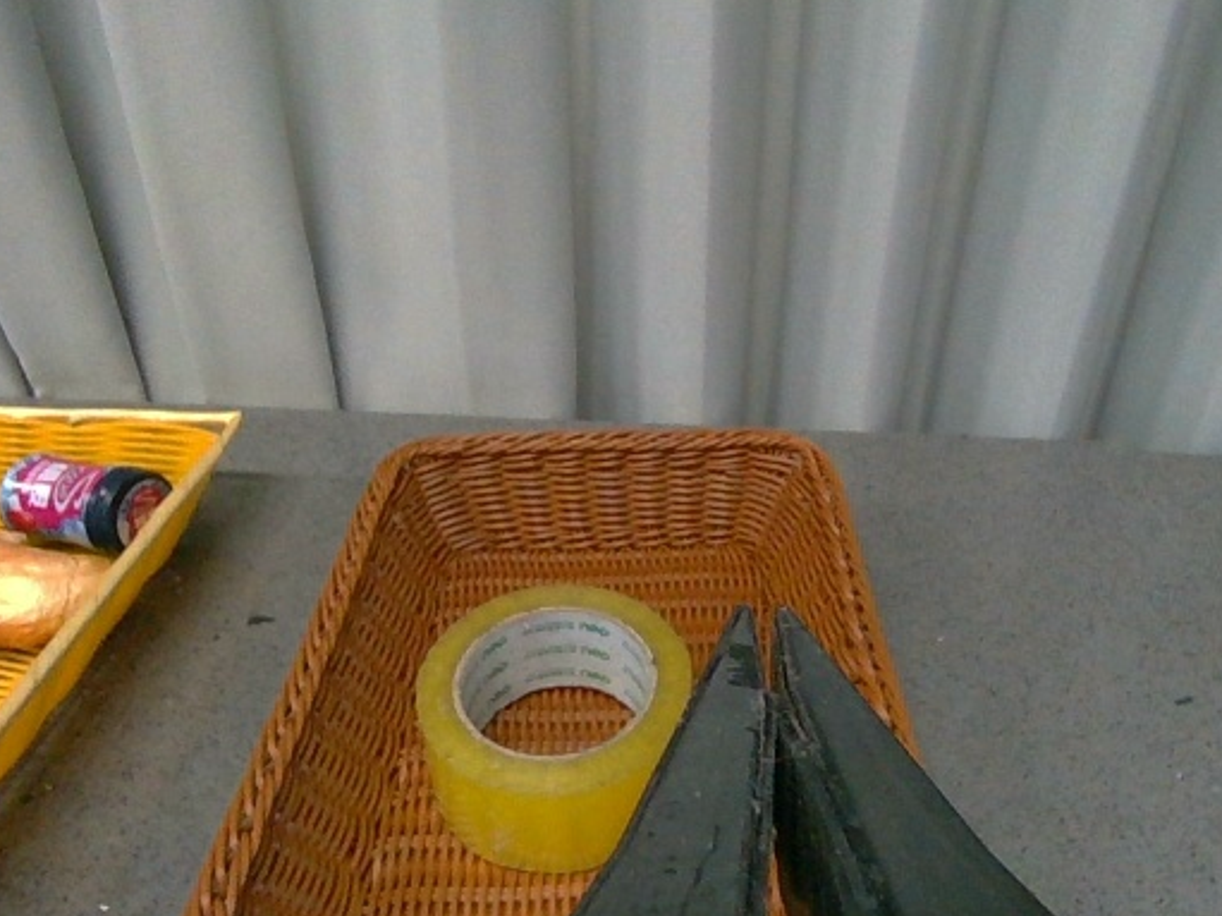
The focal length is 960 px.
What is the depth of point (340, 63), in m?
0.555
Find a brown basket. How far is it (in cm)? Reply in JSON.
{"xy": [335, 871], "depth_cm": 34.9}
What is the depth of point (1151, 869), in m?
0.380
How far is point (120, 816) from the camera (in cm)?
39.6
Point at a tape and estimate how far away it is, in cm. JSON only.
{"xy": [469, 673], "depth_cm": 38.9}
